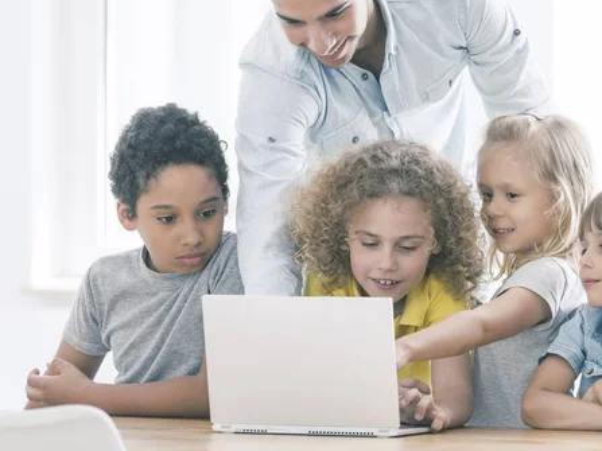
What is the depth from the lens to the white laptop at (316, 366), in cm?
304.7
